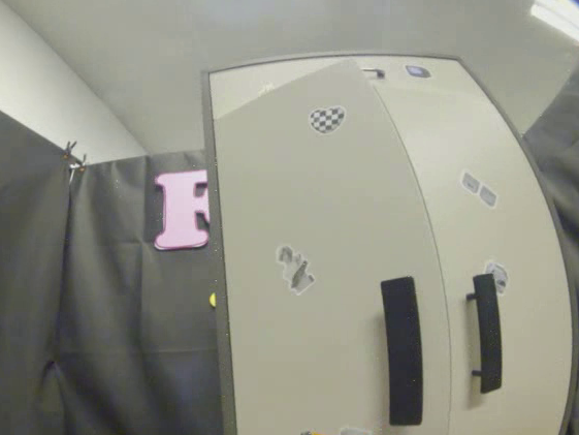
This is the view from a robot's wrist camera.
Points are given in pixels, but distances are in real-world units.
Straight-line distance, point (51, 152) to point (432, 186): 1.348 m.
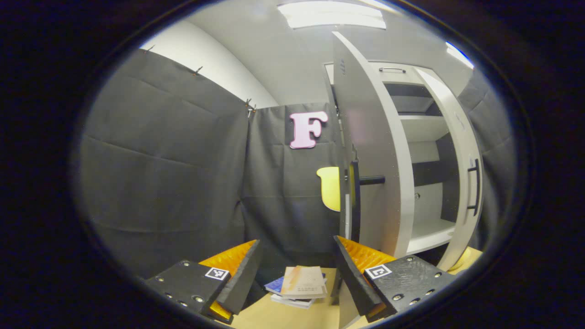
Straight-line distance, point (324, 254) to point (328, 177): 0.575 m.
